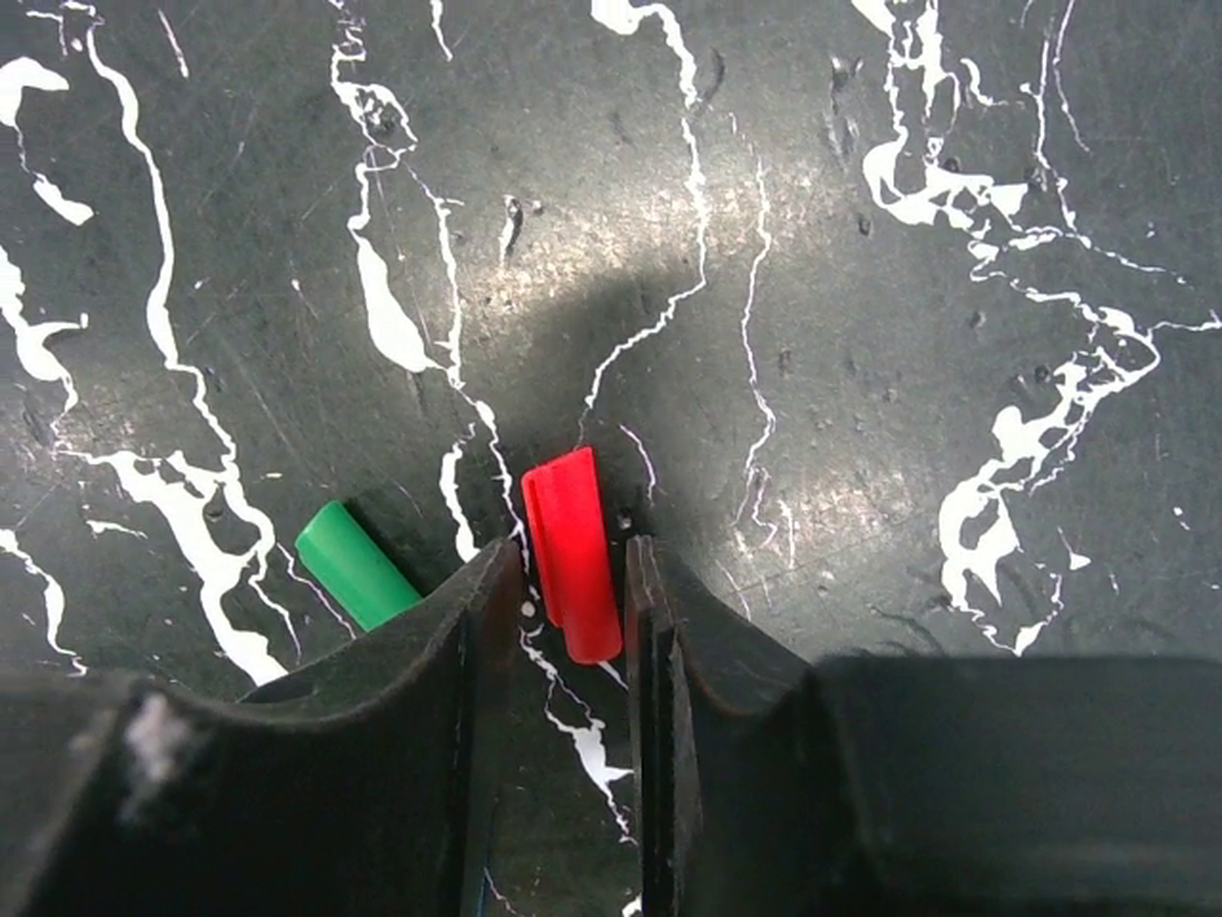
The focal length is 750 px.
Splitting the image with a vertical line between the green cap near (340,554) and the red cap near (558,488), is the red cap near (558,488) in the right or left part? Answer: Right.
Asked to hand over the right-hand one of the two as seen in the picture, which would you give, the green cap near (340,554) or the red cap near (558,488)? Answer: The red cap.
